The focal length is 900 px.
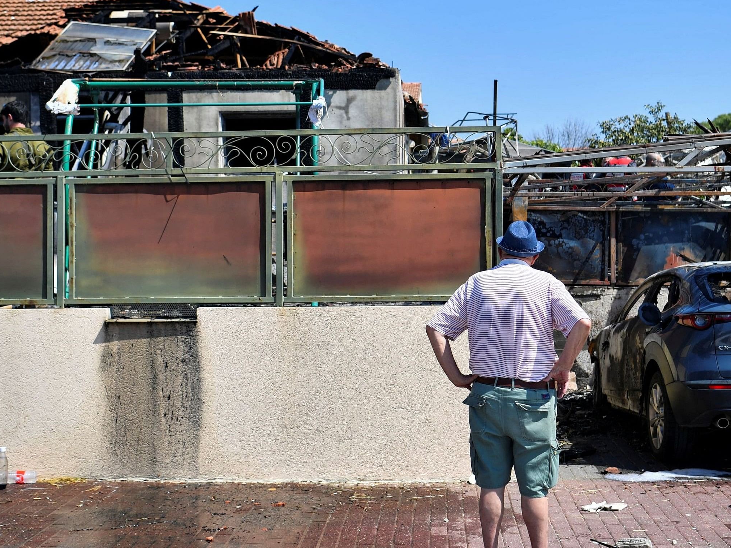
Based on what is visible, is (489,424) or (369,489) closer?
(489,424)

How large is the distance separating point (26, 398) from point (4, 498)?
2.62 ft

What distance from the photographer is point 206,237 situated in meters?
7.13

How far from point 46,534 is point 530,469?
3.13 metres

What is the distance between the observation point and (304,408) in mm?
6784

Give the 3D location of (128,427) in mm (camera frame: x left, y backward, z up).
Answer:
(1814, -6958, -1176)

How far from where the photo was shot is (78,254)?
23.7 ft

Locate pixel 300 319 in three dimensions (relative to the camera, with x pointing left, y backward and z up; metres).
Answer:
(0.49, -6.80, -0.35)

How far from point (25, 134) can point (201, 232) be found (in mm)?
2132

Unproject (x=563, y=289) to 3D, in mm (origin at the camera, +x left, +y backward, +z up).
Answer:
(-1050, -4699, -82)

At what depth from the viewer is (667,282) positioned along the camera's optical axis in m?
8.73

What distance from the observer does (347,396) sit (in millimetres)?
6743

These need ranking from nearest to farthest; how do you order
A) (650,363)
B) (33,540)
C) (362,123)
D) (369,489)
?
1. (33,540)
2. (369,489)
3. (650,363)
4. (362,123)

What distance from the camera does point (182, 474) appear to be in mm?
6889

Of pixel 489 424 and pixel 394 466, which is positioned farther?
pixel 394 466

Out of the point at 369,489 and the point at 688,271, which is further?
the point at 688,271

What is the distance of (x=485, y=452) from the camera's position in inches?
181

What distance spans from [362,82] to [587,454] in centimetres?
717

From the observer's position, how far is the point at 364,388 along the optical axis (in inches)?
265

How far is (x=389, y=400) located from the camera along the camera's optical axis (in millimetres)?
6716

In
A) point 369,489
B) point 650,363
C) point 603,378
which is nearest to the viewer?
point 369,489

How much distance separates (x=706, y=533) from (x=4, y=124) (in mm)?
8447

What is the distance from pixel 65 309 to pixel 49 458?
116 cm
